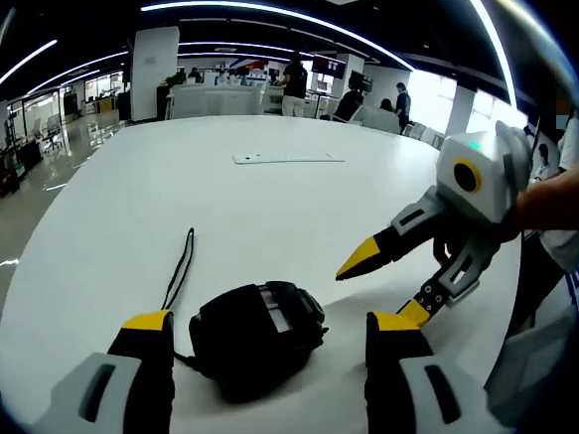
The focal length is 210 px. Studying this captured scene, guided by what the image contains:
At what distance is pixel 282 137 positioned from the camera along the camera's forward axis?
25.83 inches

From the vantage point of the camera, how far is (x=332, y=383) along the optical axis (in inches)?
5.20

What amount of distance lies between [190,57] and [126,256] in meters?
6.686

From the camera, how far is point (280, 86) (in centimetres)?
272.7

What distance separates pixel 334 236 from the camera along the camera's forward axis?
0.288 meters

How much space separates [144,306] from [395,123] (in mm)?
1869

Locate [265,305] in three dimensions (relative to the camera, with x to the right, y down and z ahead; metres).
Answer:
(-0.012, 0.047, 0.104)

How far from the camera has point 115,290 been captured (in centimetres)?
15.6

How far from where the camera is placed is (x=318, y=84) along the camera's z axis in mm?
3127

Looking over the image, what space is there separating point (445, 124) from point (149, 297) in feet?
20.546

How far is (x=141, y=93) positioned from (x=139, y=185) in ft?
16.742

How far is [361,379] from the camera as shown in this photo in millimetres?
135

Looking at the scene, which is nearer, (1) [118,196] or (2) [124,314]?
(2) [124,314]

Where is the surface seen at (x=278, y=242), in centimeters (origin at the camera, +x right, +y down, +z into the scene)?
(-1.4, 3.2, 26.2)

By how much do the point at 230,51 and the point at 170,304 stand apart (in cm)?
682.6

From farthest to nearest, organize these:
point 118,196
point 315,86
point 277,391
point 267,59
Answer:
point 267,59
point 315,86
point 118,196
point 277,391

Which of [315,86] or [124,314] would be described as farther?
[315,86]

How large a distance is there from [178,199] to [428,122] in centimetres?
634.8

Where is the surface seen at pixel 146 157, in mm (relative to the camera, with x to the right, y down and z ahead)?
(-355, -151, 420)

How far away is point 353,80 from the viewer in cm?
286.6

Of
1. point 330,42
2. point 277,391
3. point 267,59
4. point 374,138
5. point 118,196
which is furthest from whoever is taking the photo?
point 267,59

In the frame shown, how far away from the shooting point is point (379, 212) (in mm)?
366

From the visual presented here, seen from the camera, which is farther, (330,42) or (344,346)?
(330,42)
